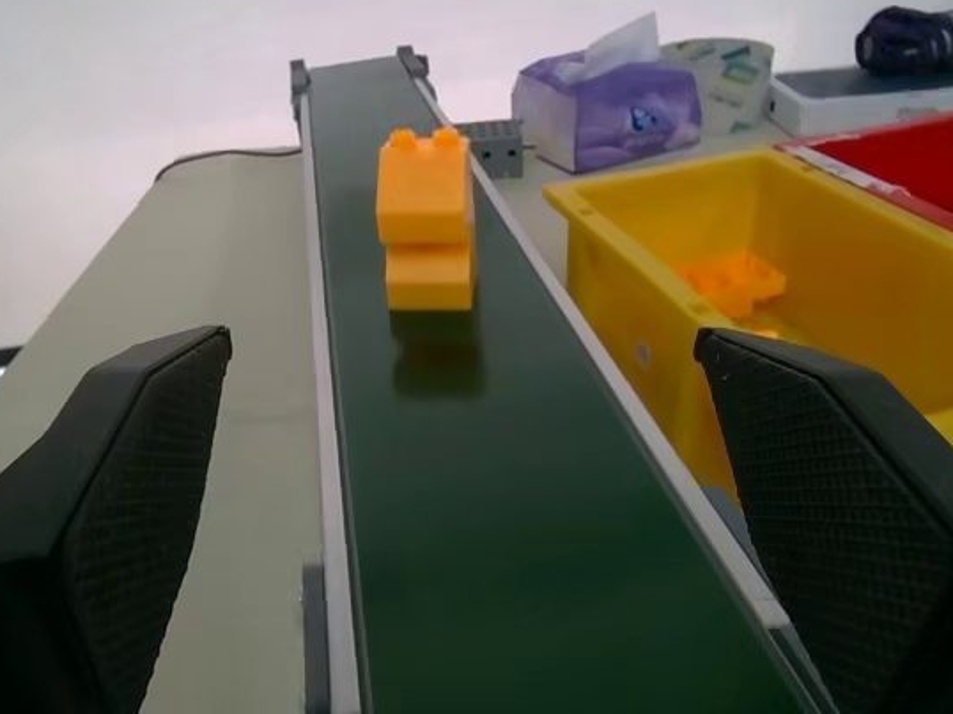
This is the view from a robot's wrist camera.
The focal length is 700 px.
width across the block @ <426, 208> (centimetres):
3.1
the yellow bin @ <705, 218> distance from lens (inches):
13.9
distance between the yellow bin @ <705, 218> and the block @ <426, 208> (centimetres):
18.7
